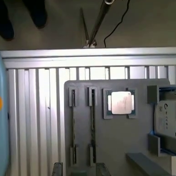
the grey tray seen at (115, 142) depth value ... 35.2cm
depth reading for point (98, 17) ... 56.2cm
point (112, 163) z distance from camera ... 35.0cm
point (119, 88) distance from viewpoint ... 35.8cm
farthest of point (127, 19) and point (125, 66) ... point (127, 19)
